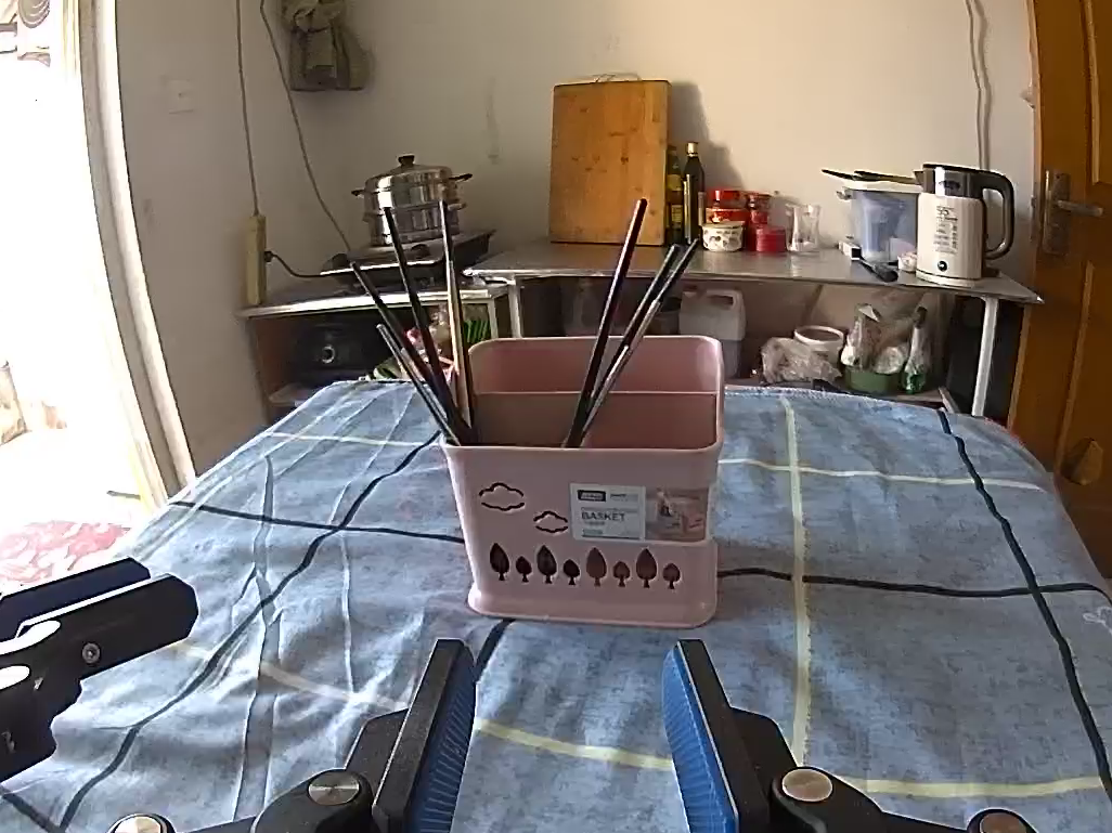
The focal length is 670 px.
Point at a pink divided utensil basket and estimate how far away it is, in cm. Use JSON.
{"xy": [600, 531], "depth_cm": 35.8}
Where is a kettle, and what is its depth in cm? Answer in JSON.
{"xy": [956, 247], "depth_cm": 106.3}
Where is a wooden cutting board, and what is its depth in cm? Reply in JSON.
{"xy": [607, 130], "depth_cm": 152.5}
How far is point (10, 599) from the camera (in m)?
0.144
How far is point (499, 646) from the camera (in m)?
0.366
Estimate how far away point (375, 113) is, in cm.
168.7
